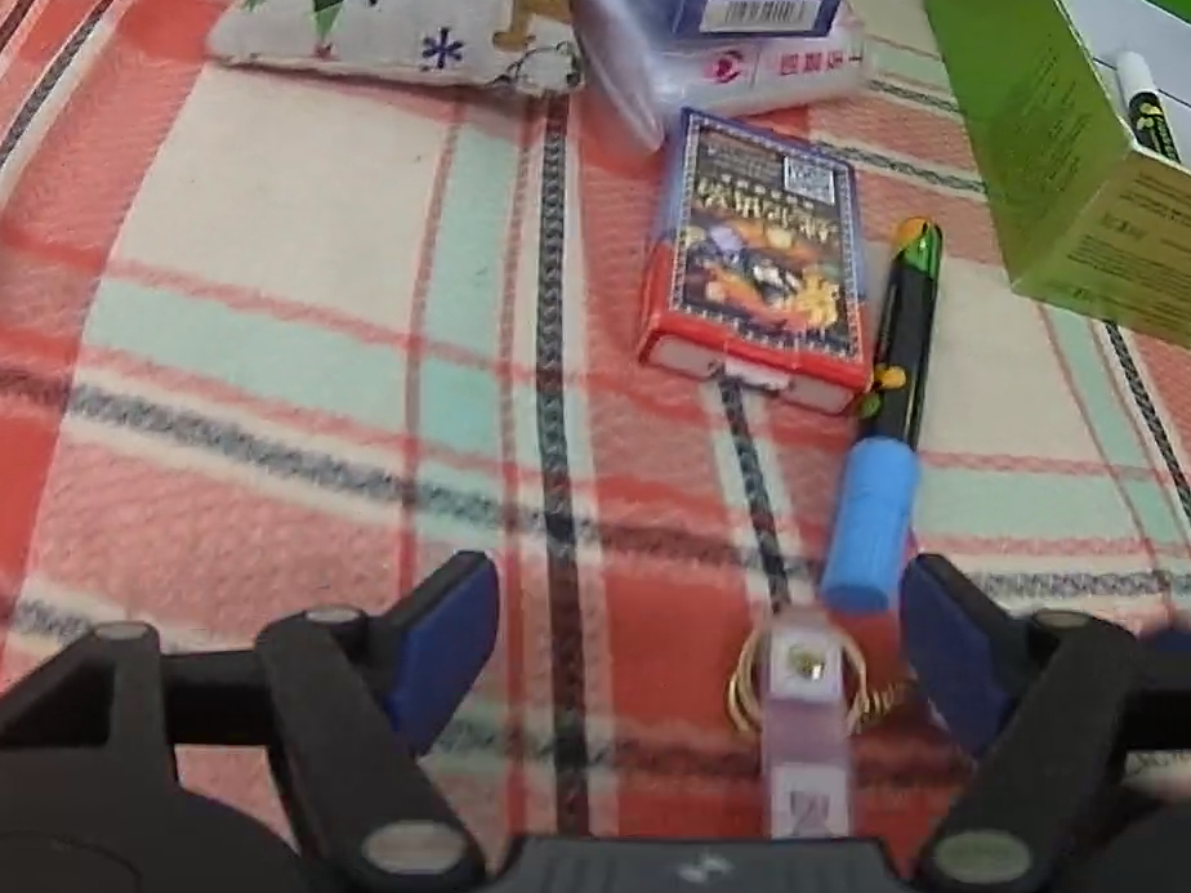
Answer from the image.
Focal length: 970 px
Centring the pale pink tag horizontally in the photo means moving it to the left.
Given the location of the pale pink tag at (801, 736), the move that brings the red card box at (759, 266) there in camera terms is 0.4cm to the right, 9.9cm down and 7.2cm back.
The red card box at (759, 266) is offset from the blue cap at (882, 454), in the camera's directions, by 2.8cm to the left, 4.7cm up and 2.3cm forward.
